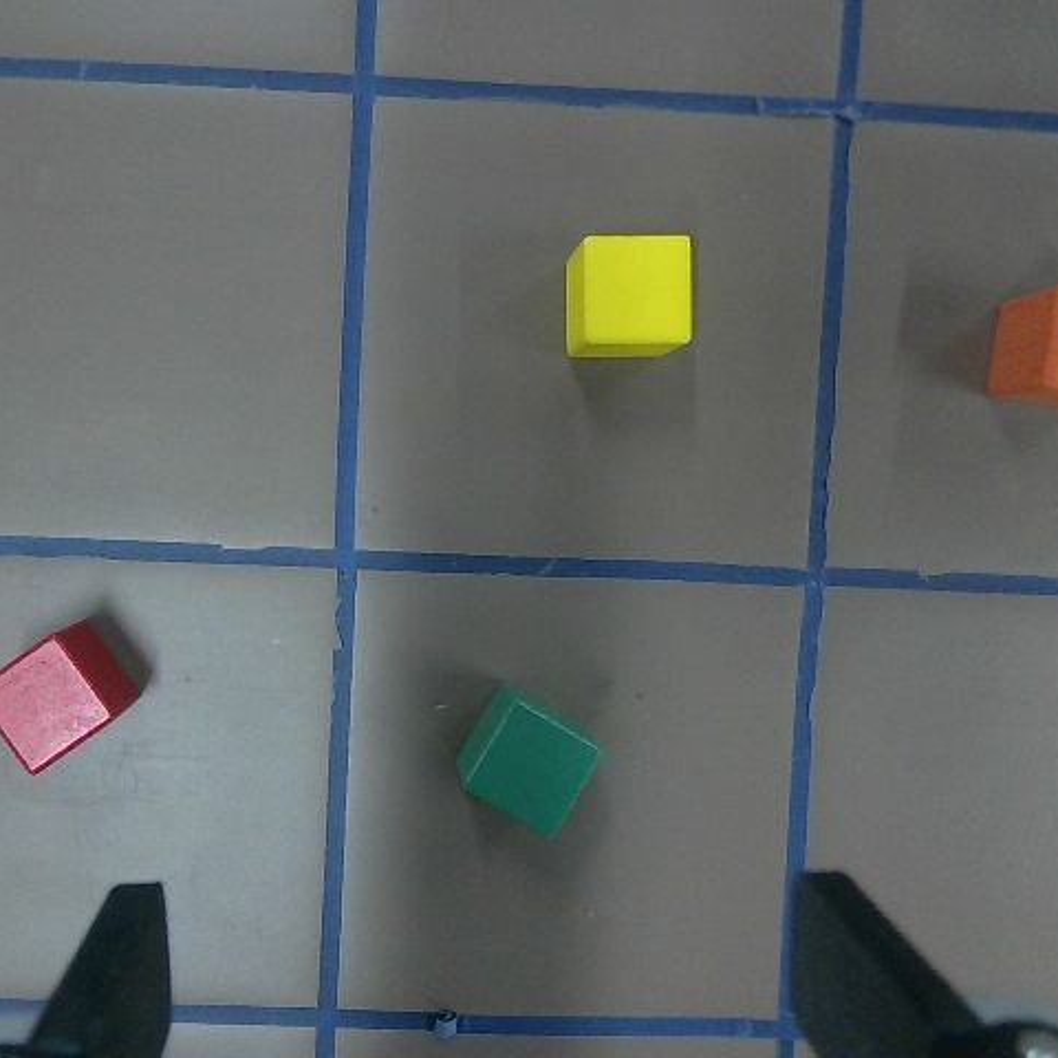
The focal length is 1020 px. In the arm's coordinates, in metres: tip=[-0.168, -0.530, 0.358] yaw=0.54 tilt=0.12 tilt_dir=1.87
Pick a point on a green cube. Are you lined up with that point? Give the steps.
Green cube: pixel (525, 761)
Spot straight below the gripper: (401, 651)
Gap right in the image ≈ 0.056 m
Gap up in the image ≈ -0.047 m
Image right, in the arm's axes = (cos(yaw), sin(yaw)) = (cos(0.54), sin(0.54)) = (0.858, 0.514)
Image up, in the arm's axes = (-sin(yaw), cos(yaw)) = (-0.514, 0.858)
Move = gap right × image right + gap up × image up = 0.056 × (0.858, 0.514) + (-0.047) × (-0.514, 0.858) = (0.072, -0.012) m
Target = tip + move = (-0.168, -0.530) + (0.072, -0.012) = (-0.096, -0.542) m
Length of the move = √(0.072² + (-0.012)²) = 0.073 m
Lined up (within 0.02 m)? 0.073 ≥ 0.02, so no
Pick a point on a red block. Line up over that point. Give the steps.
Red block: pixel (49, 699)
Spot straight below the gripper: (401, 651)
Gap right in the image ≈ -0.163 m
Gap up in the image ≈ -0.014 m
Image right, in the arm's axes = (cos(yaw), sin(yaw)) = (cos(0.54), sin(0.54)) = (0.858, 0.514)
Image up, in the arm's axes = (-sin(yaw), cos(yaw)) = (-0.514, 0.858)
Move = gap right × image right + gap up × image up = -0.163 × (0.858, 0.514) + (-0.014) × (-0.514, 0.858) = (-0.133, -0.096) m
Target = tip + move = (-0.168, -0.530) + (-0.133, -0.096) = (-0.301, -0.626) m
Length of the move = √((-0.133)² + (-0.096)²) = 0.164 m
Lined up before the move (within 0.02 m)? 0.164 ≥ 0.02, so no
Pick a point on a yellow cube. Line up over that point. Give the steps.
Yellow cube: pixel (629, 281)
Spot straight below the gripper: (401, 651)
Gap right in the image ≈ 0.106 m
Gap up in the image ≈ 0.173 m
Image right, in the arm's axes = (cos(yaw), sin(yaw)) = (cos(0.54), sin(0.54)) = (0.858, 0.514)
Image up, in the arm's axes = (-sin(yaw), cos(yaw)) = (-0.514, 0.858)
Move = gap right × image right + gap up × image up = 0.106 × (0.858, 0.514) + 0.173 × (-0.514, 0.858) = (0.002, 0.203) m
Target = tip + move = (-0.168, -0.530) + (0.002, 0.203) = (-0.166, -0.327) m
Length of the move = √(0.002² + 0.203²) = 0.203 m
Lined up before the move (within 0.02 m)? 0.203 ≥ 0.02, so no
